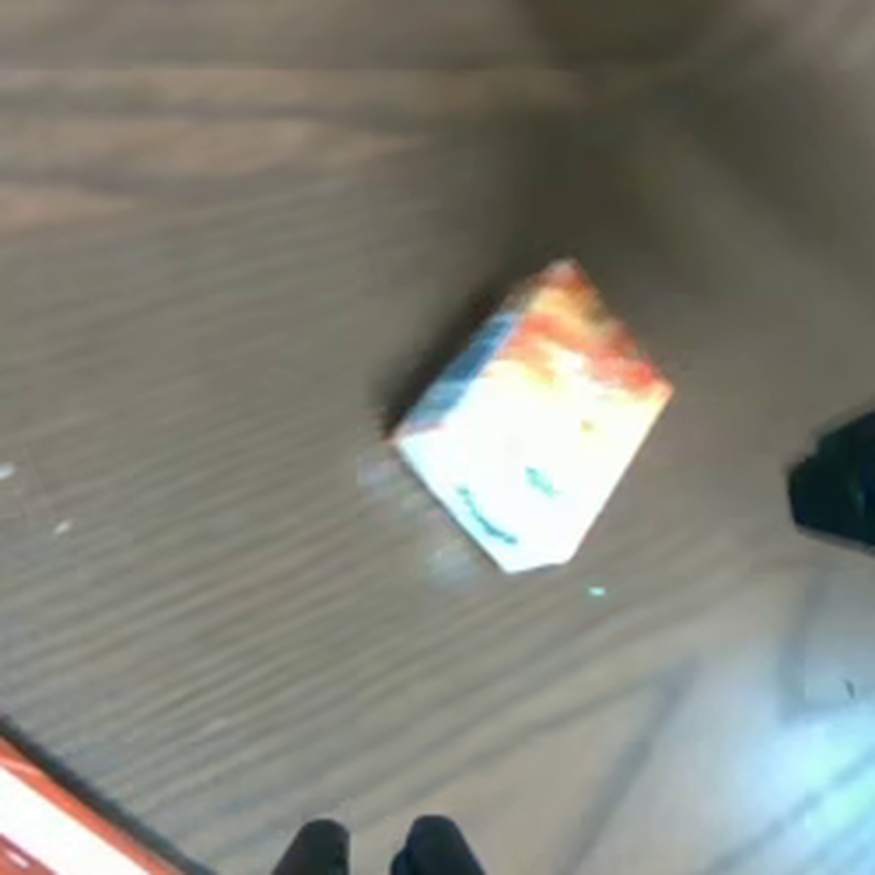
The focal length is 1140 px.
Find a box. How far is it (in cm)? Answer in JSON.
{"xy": [523, 428], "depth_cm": 30.2}
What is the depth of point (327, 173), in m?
0.315
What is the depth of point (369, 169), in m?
0.324
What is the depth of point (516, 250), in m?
0.353
